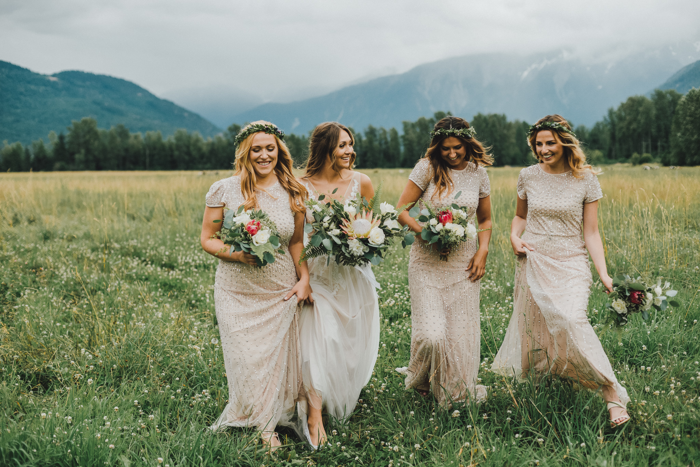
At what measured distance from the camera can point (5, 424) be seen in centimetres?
307

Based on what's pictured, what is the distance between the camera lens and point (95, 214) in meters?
12.4

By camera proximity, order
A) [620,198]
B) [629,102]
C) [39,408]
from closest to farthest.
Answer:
[39,408], [620,198], [629,102]

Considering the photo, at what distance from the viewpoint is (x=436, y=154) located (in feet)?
13.2

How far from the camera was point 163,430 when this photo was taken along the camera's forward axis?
342cm

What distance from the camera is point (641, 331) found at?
4.47m

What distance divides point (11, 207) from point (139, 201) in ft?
11.5

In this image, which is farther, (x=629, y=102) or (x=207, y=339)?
(x=629, y=102)

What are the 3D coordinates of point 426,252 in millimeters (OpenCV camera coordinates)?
(721, 181, 3922)

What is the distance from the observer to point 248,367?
338 cm

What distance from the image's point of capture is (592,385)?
3.27 m

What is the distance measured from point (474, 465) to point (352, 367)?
4.33ft

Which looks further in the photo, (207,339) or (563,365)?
(207,339)

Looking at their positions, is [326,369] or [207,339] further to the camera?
[207,339]

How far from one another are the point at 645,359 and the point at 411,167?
64.4 metres

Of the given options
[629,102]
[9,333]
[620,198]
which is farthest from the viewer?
[629,102]

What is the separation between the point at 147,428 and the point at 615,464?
3.55 metres

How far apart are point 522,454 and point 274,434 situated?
187 cm

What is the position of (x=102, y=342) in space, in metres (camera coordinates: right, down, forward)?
(-2.82, 1.25, 4.71)

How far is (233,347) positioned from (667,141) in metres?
80.1

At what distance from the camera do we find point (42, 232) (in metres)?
10.4

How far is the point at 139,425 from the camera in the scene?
3.31 m

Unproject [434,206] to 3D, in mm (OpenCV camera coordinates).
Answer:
(810, -254, 3943)
